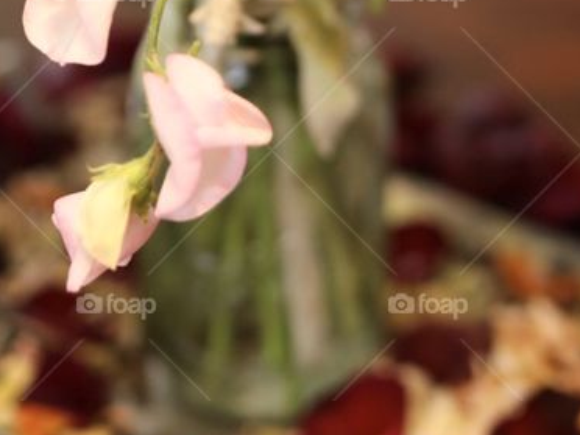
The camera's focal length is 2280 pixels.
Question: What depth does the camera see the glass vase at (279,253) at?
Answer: about 0.746m

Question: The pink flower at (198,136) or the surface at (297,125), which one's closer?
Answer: the pink flower at (198,136)

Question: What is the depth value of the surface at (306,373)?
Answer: about 0.765m

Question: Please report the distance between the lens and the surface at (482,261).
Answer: about 0.846m

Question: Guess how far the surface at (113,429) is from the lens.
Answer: about 0.759m

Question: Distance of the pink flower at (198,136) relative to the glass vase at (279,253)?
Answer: about 0.219m

